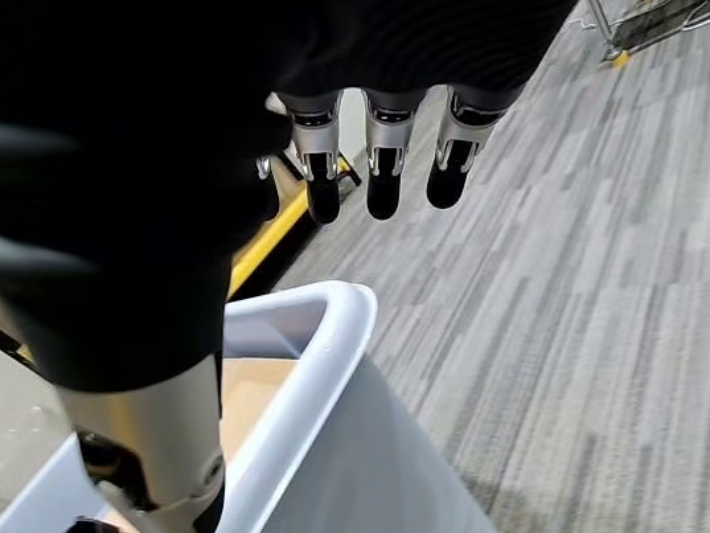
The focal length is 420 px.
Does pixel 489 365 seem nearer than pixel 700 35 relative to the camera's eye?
Yes

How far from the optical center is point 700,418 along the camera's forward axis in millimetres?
493

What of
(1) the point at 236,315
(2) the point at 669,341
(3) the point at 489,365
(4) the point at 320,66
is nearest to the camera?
(4) the point at 320,66

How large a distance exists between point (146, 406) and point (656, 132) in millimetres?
1187

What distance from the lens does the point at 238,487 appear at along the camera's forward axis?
14.6 centimetres

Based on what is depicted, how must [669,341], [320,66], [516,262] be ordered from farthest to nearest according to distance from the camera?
[516,262] → [669,341] → [320,66]

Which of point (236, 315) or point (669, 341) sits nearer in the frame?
point (236, 315)

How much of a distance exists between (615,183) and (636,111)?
0.27m

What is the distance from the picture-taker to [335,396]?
0.577 ft

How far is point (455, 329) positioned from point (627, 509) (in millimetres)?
472

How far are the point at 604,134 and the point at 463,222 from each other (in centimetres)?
40.8

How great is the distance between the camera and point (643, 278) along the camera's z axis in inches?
27.63

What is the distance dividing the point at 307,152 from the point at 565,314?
72.3cm

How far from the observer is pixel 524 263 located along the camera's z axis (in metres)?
0.93

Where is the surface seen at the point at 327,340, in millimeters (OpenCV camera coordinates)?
(-13, 34, 190)

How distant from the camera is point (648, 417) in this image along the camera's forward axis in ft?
1.74

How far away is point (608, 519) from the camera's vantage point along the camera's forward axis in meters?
0.47

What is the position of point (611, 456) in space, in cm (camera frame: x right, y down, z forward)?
(32.8, 24.4, 52.2)

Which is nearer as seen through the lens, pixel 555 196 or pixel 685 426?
pixel 685 426

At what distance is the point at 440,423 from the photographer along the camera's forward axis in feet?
2.45

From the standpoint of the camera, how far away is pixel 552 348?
0.71m

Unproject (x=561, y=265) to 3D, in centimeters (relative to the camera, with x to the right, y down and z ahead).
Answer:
(42.2, -0.2, 85.3)

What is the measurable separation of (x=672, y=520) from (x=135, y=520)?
0.58 metres
